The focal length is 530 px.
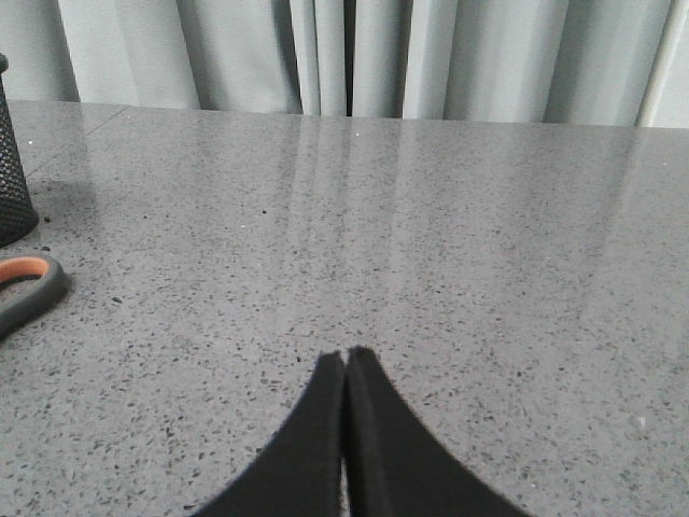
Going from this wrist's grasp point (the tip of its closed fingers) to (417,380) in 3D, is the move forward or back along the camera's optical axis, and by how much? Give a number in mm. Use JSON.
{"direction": "forward", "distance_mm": 102}

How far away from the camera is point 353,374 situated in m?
0.10

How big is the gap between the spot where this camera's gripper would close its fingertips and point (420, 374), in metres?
0.11

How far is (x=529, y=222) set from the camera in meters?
0.36

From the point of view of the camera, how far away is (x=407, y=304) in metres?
0.27

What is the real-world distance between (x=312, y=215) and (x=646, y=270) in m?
0.20

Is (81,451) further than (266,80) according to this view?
No

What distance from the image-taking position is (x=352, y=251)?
0.31m

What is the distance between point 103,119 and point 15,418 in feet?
1.33

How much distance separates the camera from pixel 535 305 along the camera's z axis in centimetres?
27.2

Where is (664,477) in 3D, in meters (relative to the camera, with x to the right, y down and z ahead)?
(0.109, 0.079, 0.183)

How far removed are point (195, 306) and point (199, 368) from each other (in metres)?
0.05

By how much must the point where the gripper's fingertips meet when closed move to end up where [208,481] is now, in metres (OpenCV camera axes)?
(-0.047, 0.045, 0.057)

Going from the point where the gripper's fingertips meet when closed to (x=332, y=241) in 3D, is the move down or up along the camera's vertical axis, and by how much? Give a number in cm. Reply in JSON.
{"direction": "up", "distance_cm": 3.5}

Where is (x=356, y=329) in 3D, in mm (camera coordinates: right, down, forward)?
(4, 38, 247)

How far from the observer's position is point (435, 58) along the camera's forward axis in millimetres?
576

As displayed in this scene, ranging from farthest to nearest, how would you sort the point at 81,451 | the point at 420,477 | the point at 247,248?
the point at 247,248, the point at 81,451, the point at 420,477

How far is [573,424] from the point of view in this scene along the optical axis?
202mm

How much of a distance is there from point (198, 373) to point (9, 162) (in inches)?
6.99

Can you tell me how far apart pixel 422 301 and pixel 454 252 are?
59 mm

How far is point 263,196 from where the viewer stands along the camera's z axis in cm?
38.0

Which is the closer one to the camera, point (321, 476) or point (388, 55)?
point (321, 476)

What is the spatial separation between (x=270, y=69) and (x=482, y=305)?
17.17 inches

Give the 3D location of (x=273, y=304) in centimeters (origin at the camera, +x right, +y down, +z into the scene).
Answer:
(-3.7, 2.8, 26.2)

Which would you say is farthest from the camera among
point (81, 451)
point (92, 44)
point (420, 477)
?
point (92, 44)

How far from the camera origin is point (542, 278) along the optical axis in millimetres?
294
